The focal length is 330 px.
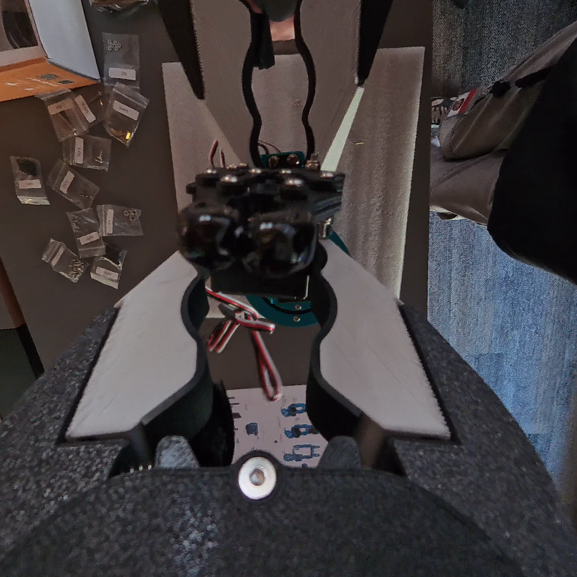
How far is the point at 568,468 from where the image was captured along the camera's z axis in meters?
1.976

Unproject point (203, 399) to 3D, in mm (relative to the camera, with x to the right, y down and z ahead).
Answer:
(-20, 24, 74)

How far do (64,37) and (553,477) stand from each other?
8.812 feet

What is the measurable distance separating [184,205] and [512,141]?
1.872 feet

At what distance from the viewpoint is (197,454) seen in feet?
1.019

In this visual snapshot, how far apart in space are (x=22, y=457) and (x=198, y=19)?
0.156m

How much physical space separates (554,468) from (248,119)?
2.547 meters

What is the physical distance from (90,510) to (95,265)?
17.91 inches

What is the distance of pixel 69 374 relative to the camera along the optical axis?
0.070 m

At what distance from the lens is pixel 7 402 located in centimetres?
52.7

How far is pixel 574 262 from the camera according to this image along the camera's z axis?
43.6cm

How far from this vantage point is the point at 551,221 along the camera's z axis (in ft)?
1.482

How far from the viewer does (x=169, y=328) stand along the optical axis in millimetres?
83

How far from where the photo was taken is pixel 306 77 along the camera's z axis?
13.47 inches

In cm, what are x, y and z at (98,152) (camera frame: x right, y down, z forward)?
(-23.6, -16.9, 37.3)

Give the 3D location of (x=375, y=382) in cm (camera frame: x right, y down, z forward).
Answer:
(1.8, 2.0, 7.5)

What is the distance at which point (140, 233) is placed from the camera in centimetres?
41.2

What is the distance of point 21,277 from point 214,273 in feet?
1.552
